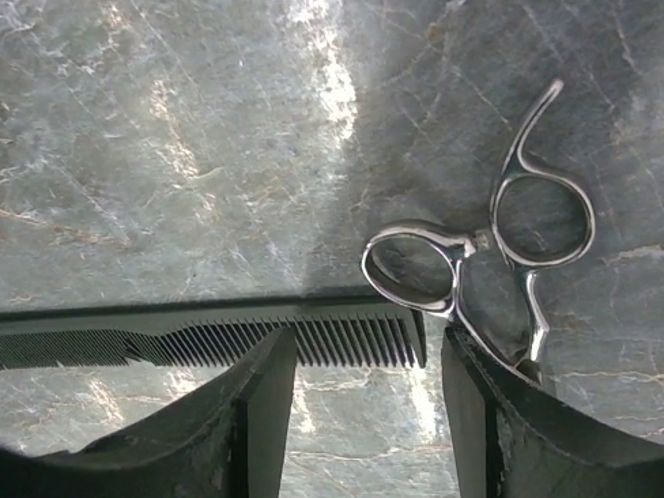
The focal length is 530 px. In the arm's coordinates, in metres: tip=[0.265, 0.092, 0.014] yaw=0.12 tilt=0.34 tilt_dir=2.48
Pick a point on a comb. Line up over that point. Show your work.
Comb: at (355, 332)
Where the gripper would land: (373, 328)
Gap right in the picture ≈ -0.005 m
Gap up in the picture ≈ -0.002 m
Picture right, in the arm's axes = (cos(yaw), sin(yaw)) = (cos(0.12), sin(0.12)) = (0.993, 0.120)
Picture up, in the arm's axes = (-sin(yaw), cos(yaw)) = (-0.120, 0.993)
Move = gap right · picture right + gap up · picture up = -0.005 · (0.993, 0.120) + (-0.002) · (-0.120, 0.993) = (-0.005, -0.003) m
New position = tip + move = (0.265, 0.092) + (-0.005, -0.003) = (0.260, 0.089) m
Length of the move = √((-0.005)² + (-0.003)²) = 0.006 m
Lined up before moving (within 0.02 m)? 0.006 < 0.02, so yes
